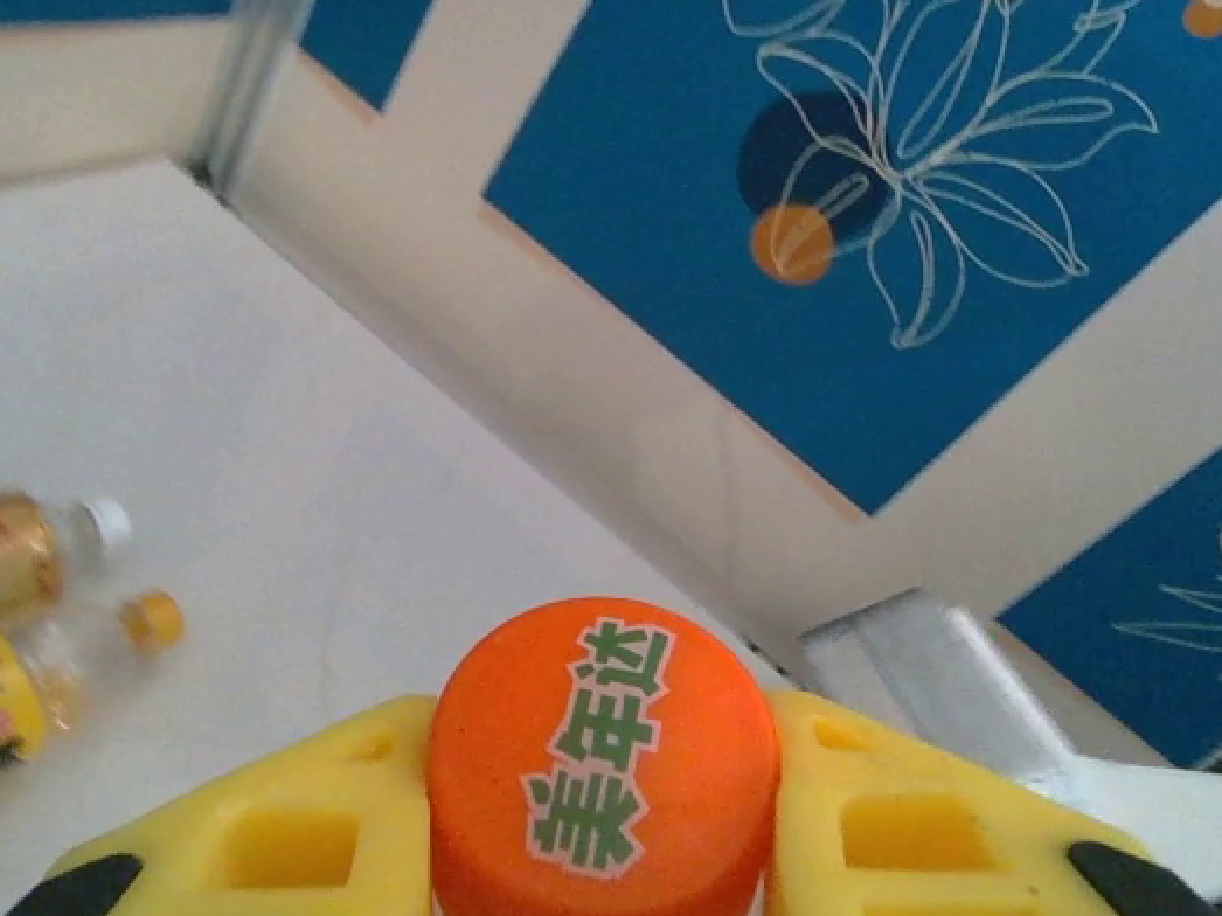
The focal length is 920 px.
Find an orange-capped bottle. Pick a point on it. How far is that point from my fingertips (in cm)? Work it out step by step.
Where the fingertips would meet: at (603, 751), depth: about 9.4 cm
Orange-capped bottle: at (603, 739), depth: about 7.4 cm
Forward = object depth - fingertip depth = 7.4 - 9.4 = -2.0 cm
Right of the fingertips: about 0.0 cm
Down from the fingertips: about -0.8 cm
Distance = sqrt(forward^2 + right^2 + down^2) = sqrt((-2.0)^2 + 0.0^2 + (-0.8)^2) = 2.2 cm
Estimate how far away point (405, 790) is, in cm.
7.2
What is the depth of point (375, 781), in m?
0.074
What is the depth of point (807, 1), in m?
0.613
